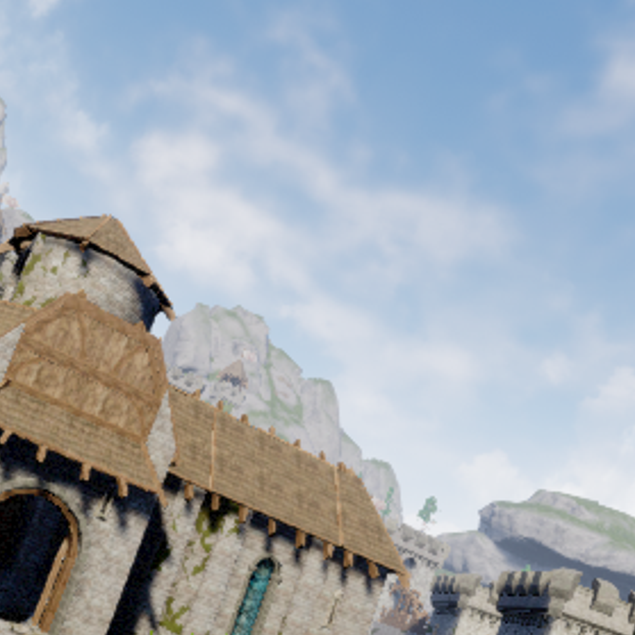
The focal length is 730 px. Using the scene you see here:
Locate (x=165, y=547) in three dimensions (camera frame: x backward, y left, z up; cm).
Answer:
(-2319, 515, -771)

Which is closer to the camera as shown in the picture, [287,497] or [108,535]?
[108,535]

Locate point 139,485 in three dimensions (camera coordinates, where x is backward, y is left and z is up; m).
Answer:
(-19.71, 5.06, -4.74)

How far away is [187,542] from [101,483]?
17.8 feet

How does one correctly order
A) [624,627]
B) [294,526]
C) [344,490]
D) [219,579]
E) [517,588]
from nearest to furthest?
[219,579] < [294,526] < [344,490] < [624,627] < [517,588]

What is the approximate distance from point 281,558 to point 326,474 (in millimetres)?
4346

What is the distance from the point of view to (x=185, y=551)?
78.2 feet

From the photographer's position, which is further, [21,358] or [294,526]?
[294,526]

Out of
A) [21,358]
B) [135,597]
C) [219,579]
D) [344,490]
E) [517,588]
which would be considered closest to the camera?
[21,358]

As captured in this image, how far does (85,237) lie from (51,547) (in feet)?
39.7

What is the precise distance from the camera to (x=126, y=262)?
24.3 metres

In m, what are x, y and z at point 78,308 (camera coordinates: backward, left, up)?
(-19.99, 6.73, 0.25)

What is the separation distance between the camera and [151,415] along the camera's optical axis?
2083cm

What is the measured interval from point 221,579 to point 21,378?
10.4 m

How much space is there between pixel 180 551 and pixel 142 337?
7.79 metres

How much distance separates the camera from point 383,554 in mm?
28378

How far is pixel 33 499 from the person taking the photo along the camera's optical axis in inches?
1123

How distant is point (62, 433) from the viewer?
736 inches

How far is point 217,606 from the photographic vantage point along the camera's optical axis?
2396 centimetres

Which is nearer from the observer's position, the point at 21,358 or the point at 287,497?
the point at 21,358

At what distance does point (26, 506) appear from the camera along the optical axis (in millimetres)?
28305

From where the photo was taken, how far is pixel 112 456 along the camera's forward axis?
63.6 feet

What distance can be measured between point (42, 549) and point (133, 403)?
32.1 feet
